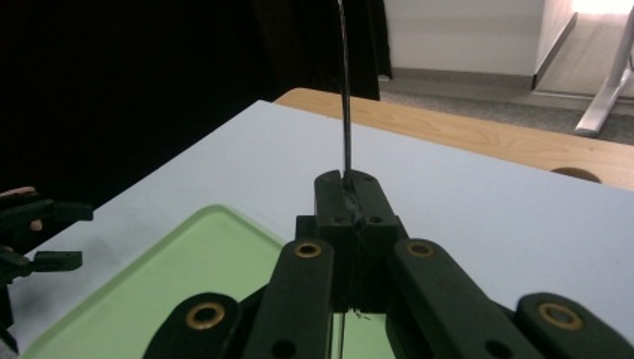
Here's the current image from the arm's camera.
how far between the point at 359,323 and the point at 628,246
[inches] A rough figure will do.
9

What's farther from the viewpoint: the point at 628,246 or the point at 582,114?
point at 582,114

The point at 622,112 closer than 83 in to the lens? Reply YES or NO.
YES

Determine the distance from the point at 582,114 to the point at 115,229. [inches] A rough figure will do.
66

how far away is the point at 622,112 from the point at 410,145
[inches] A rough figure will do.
53

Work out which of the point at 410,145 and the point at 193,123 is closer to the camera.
point at 410,145

